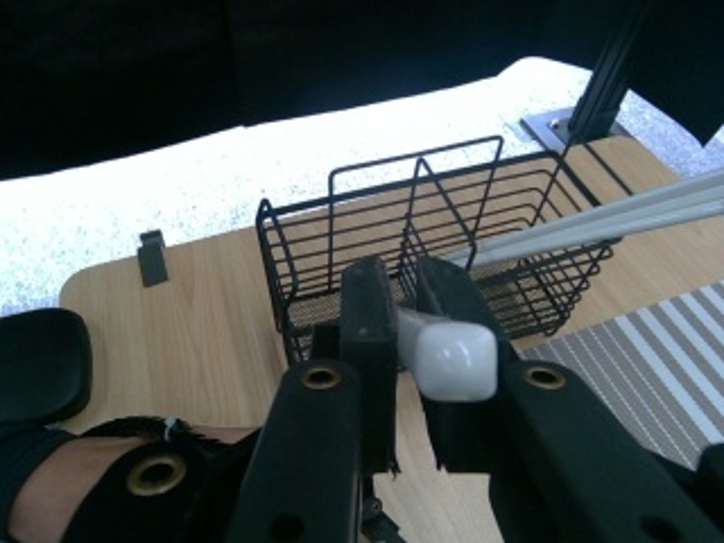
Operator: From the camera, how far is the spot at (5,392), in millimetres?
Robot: 331 millimetres.
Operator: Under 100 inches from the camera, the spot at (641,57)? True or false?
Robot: True.
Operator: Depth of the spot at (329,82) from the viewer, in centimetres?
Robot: 122.7 centimetres.
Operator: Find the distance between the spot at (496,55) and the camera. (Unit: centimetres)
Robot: 136.2 centimetres.
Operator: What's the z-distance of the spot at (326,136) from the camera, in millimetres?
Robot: 1520 millimetres.
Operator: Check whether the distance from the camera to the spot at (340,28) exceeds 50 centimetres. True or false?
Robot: True.
